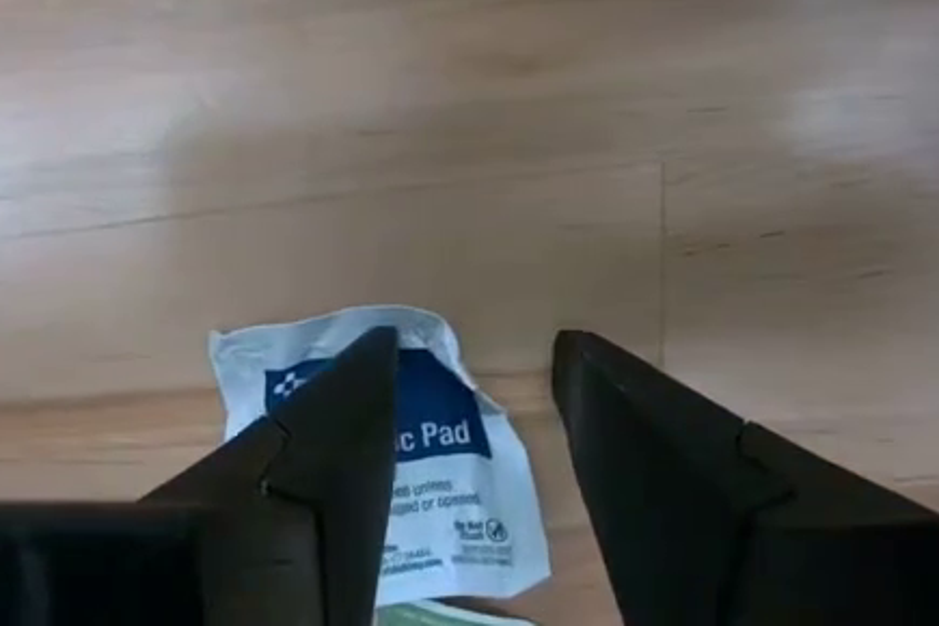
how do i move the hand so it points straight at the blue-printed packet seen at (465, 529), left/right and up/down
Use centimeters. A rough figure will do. Pointing the fingers straight at the blue-printed packet seen at (465, 529) calls for a shift of 0 cm to the left and 2 cm down.
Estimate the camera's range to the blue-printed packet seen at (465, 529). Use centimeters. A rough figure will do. From the viewpoint of this photo, the blue-printed packet seen at (465, 529) is 11 cm away.
